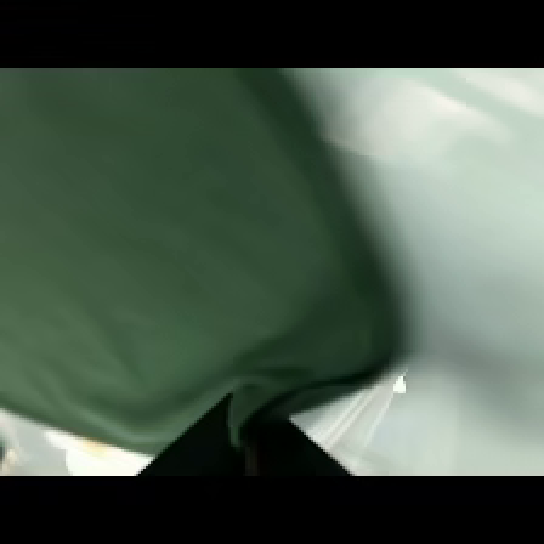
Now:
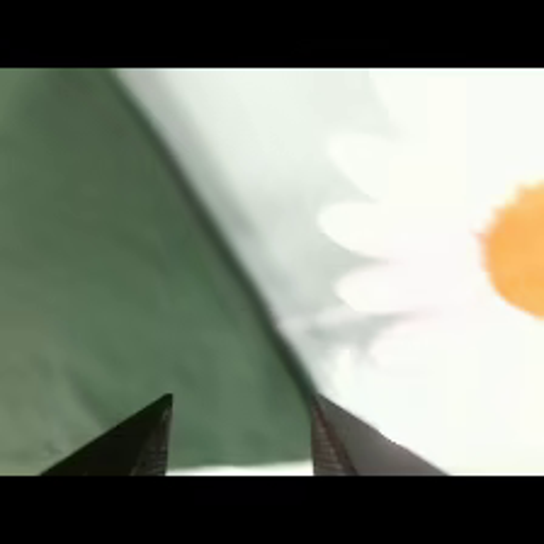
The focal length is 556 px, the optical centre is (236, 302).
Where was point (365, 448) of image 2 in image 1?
on the gripper
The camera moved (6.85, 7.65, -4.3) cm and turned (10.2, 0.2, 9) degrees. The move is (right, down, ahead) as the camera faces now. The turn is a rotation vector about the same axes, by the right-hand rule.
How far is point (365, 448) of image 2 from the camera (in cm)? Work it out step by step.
Same point in image 1: it moves with the camera, so can't triangulate
Depth ≈ 14.8 cm
